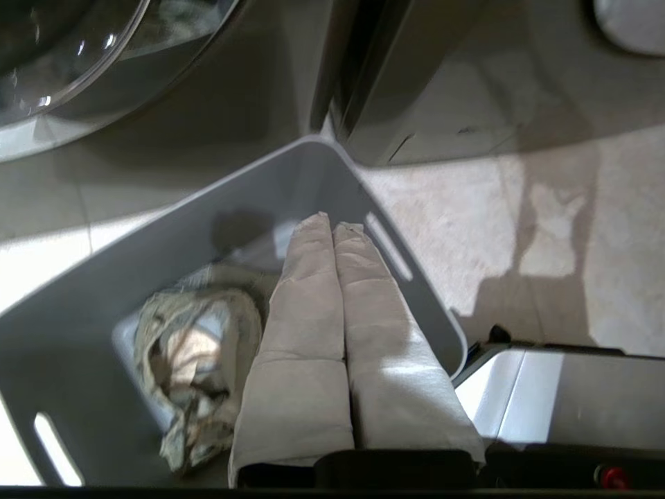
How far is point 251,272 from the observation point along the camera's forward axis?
0.656 metres

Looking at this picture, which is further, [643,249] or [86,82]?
[643,249]

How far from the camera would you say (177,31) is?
0.296 metres

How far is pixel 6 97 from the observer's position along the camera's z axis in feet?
0.989

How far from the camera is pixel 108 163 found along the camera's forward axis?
1.538 feet

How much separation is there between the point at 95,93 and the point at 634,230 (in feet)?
2.730

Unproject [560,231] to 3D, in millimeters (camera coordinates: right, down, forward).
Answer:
(371, -29, 778)

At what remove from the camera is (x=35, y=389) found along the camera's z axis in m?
0.394

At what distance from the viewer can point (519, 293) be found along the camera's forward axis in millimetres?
752

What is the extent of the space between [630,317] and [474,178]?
0.337 meters

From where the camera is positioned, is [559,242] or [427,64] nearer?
[427,64]

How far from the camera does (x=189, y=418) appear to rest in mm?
579

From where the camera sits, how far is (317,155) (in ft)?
1.460

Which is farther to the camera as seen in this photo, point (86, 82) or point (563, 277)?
point (563, 277)

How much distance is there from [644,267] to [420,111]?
1.696 feet

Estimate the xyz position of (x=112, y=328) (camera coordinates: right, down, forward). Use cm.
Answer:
(-31.1, 11.2, 60.7)

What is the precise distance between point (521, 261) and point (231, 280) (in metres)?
0.468

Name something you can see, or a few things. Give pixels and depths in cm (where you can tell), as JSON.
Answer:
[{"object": "laundry basket", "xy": [67, 333], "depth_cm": 48.6}, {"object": "clothes", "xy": [196, 367], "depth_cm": 63.1}, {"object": "pale tiled floor", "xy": [538, 228], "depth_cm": 77.3}, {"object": "slot handle", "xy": [389, 247]}]
